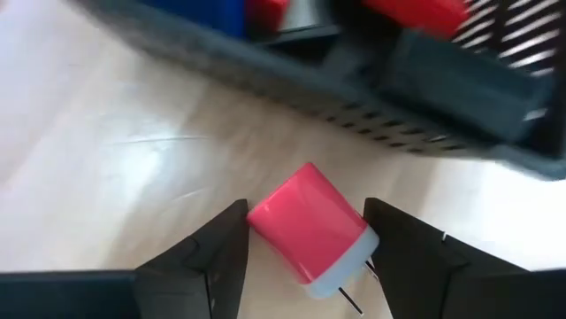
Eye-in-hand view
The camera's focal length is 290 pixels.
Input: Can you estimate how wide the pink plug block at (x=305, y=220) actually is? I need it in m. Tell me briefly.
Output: Width-wise, the pink plug block at (x=305, y=220) comes in at 0.035 m.
